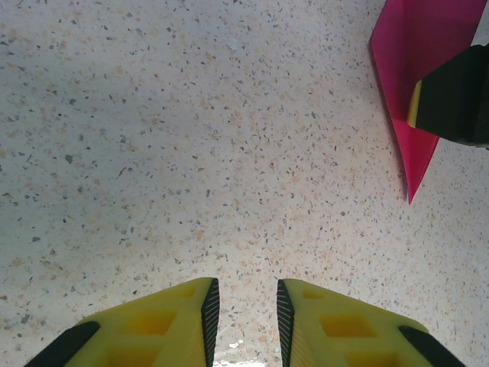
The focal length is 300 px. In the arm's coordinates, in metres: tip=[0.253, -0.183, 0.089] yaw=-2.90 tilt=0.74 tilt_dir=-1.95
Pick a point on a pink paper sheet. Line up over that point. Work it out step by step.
Pink paper sheet: pixel (418, 34)
Where the gripper would land: (181, 259)
Offset right in the picture ≈ 0.195 m
Offset up in the picture ≈ 0.178 m
Picture right, in the arm's axes = (cos(yaw), sin(yaw)) = (cos(-2.90), sin(-2.90)) = (-0.971, -0.239)
Picture up, in the arm's axes = (-sin(yaw), cos(yaw)) = (0.239, -0.971)
Move = offset right · picture right + offset up · picture up = 0.195 · (-0.971, -0.239) + 0.178 · (0.239, -0.971) = (-0.147, -0.219) m
Goal = tip + move = (0.253, -0.183) + (-0.147, -0.219) = (0.106, -0.402) m
Distance to move = √((-0.147)² + (-0.219)²) = 0.264 m
Lined up before moving (within 0.02 m)? 0.264 ≥ 0.02, so no
